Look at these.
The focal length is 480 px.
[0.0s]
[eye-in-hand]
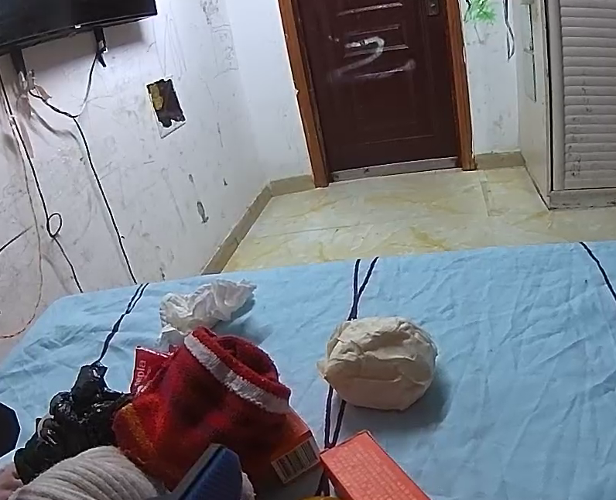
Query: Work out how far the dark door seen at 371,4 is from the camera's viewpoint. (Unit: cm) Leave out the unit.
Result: 225
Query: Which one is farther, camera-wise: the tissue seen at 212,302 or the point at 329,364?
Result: tissue seen at 212,302
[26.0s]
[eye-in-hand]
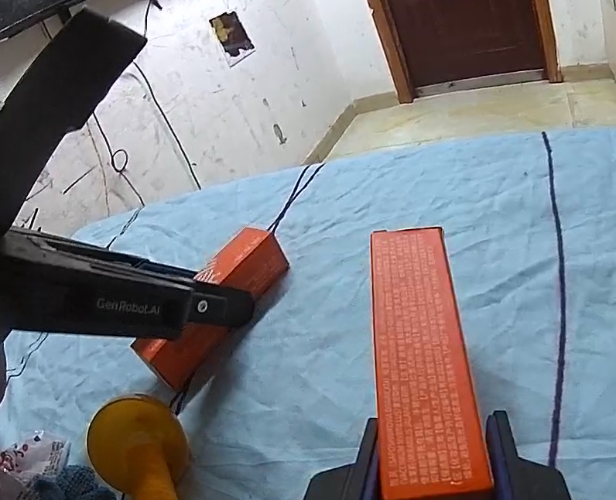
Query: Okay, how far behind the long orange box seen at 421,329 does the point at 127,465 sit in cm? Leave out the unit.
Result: 4
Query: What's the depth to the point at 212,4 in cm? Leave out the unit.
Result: 169
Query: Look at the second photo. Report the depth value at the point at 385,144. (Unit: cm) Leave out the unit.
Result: 222
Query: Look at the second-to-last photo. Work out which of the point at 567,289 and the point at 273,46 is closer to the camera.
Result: point at 567,289
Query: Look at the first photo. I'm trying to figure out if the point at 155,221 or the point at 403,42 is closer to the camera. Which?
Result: point at 155,221
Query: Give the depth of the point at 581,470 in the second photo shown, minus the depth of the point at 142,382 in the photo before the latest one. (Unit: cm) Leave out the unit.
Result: -14
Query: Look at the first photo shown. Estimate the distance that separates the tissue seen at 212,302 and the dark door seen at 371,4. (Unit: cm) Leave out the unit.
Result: 237
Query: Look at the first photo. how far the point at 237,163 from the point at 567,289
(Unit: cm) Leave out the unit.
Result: 228
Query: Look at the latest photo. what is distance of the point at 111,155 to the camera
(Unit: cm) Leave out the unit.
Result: 129
